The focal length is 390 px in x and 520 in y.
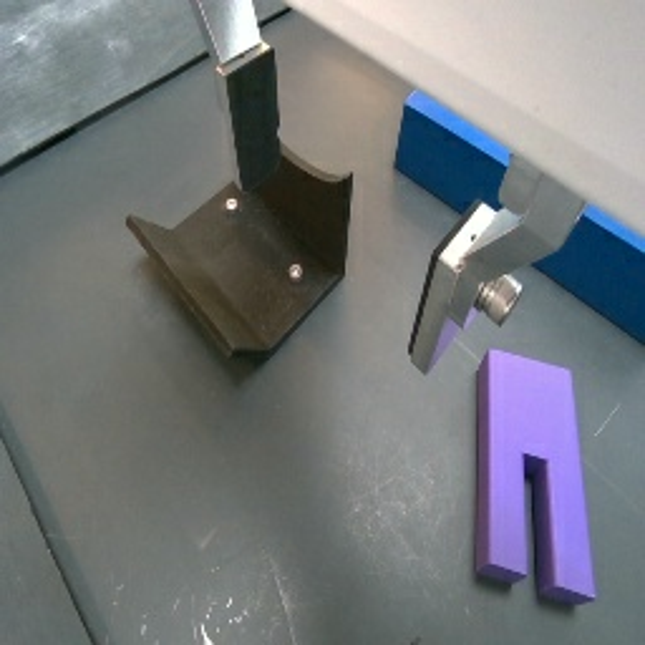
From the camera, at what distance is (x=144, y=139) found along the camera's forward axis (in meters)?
0.374

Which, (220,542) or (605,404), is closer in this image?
(220,542)

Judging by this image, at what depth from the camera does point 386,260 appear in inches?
12.25

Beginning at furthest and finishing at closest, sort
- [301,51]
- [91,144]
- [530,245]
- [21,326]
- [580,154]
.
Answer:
[301,51]
[91,144]
[21,326]
[530,245]
[580,154]

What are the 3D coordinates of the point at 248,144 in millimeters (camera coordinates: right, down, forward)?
(-26, -52, 153)

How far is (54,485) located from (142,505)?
56 millimetres

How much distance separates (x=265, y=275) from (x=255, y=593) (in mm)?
160

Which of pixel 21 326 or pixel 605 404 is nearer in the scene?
pixel 605 404

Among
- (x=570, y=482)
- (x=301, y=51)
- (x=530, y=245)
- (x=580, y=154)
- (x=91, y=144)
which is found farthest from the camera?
(x=301, y=51)

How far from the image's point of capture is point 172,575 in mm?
212

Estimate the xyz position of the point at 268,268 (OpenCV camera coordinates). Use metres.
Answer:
(-0.035, -0.031, 0.298)

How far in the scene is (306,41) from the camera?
0.455 meters

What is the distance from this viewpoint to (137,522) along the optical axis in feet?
0.734

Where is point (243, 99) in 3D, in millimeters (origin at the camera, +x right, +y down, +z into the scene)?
(-26, -62, 144)

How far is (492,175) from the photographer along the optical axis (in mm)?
298

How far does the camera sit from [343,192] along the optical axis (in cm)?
24.9

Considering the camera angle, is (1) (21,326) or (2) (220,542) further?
(1) (21,326)

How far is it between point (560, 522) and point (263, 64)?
0.222 m

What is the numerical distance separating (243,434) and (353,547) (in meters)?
0.084

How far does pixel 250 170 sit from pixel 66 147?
0.307 metres

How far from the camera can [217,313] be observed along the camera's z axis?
252 millimetres

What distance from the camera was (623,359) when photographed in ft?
0.901
